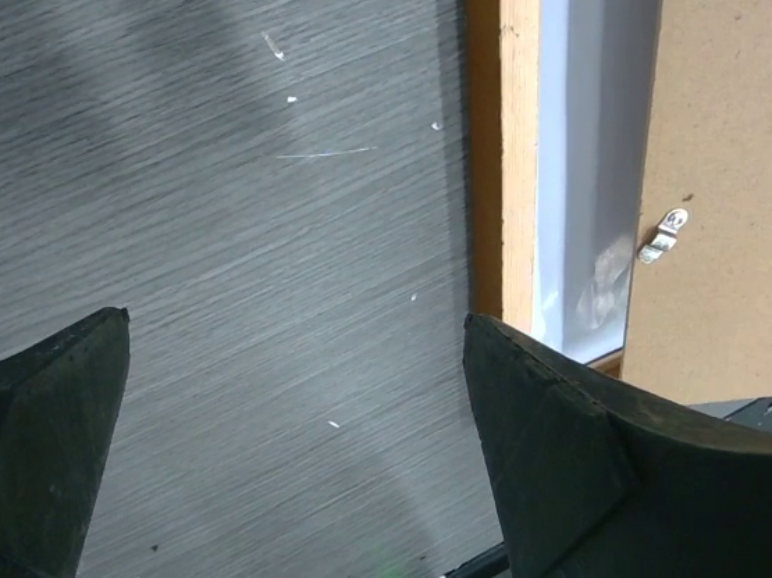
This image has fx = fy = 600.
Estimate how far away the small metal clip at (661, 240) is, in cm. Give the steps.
Real size ≈ 2.5 cm
Endpoints: (646, 263), (684, 208)
Apparent size = √((684 − 646)² + (263 − 208)²) = 67 px
Depth = focal length × real size ÷ apparent size = 600 × 2.5 ÷ 67 = 22.4 cm
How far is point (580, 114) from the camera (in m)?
0.234
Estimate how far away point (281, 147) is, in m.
0.199
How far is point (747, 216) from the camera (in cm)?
23.2
